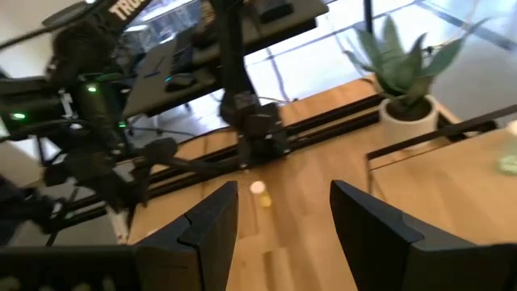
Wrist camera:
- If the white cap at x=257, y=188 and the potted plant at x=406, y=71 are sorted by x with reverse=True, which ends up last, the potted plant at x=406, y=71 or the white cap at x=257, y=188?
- the white cap
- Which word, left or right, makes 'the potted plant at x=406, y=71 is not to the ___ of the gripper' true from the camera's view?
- left
